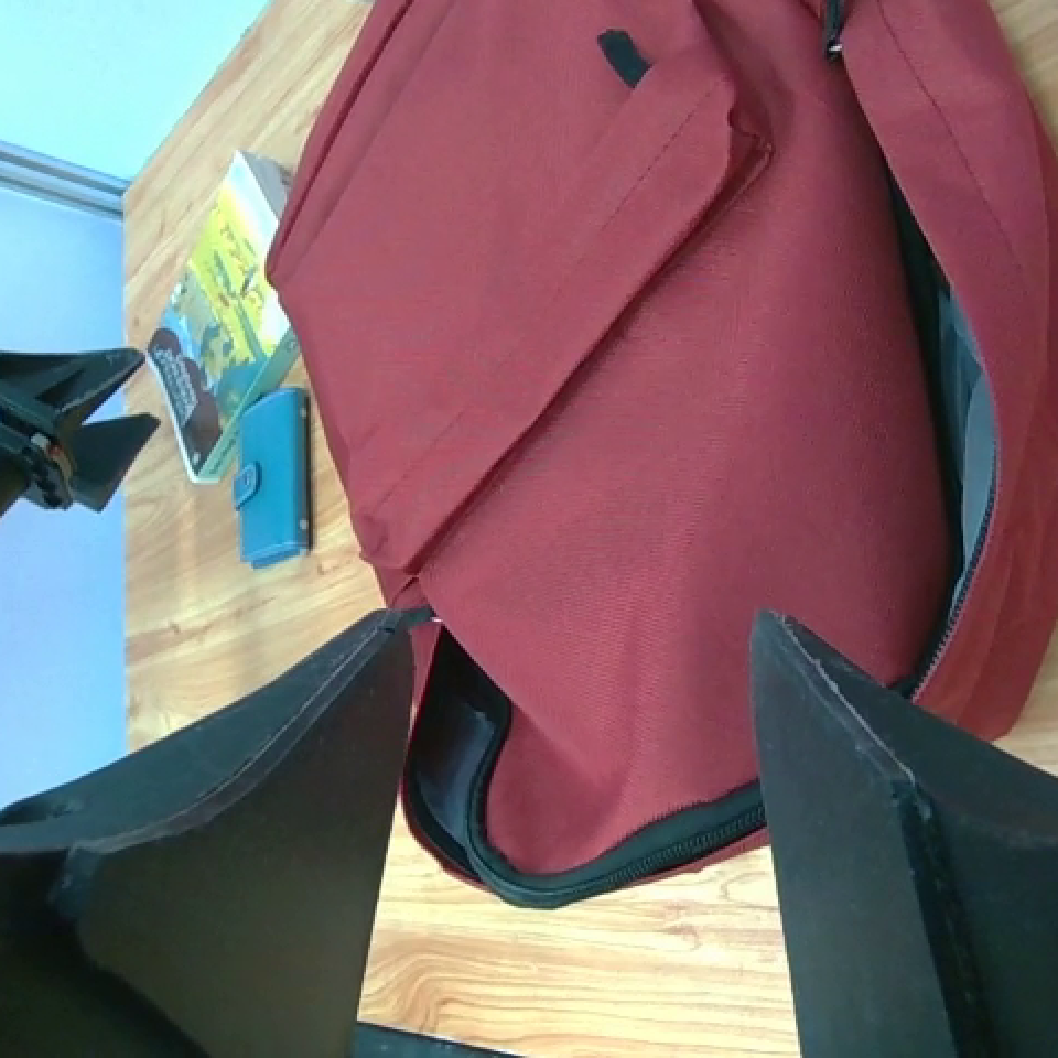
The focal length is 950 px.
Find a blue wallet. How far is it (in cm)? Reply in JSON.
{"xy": [274, 430], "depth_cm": 61.0}
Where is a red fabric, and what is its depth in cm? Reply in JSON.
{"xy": [585, 254], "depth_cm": 32.4}
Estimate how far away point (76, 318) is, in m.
0.902
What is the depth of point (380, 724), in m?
0.128
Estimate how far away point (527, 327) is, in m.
0.344
